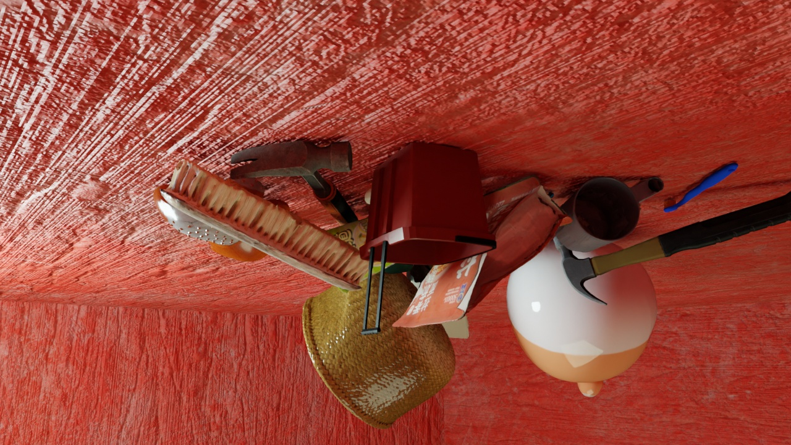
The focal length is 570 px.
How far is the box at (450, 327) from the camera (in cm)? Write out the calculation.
Edges: (409, 272), (454, 338)
True size across the view ≈ 17.9 cm
Size in pixels = sqrt((454 - 409)^2 + (338 - 272)^2) = 80 px
Distance = focal length * true size / size in pixels = 570 * 17.9 / 80 = 127.5 cm
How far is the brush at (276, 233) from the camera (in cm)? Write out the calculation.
Edges: (170, 181), (365, 274)
True size across the view ≈ 25.5 cm
Size in pixels = sqrt((365 - 170)^2 + (274 - 181)^2) = 216 px
Distance = focal length * true size / size in pixels = 570 * 25.5 / 216 = 67.3 cm
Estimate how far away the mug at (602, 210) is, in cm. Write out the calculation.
Edges: (576, 251), (651, 177)
True size across the view ≈ 14.3 cm
Size in pixels = sqrt((651 - 576)^2 + (251 - 177)^2) = 105 px
Distance = focal length * true size / size in pixels = 570 * 14.3 / 105 = 77.6 cm
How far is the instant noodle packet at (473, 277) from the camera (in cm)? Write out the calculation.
Edges: (393, 326), (547, 192)
True size across the view ≈ 26.2 cm
Size in pixels = sqrt((547 - 393)^2 + (326 - 192)^2) = 204 px
Distance = focal length * true size / size in pixels = 570 * 26.2 / 204 = 73.2 cm
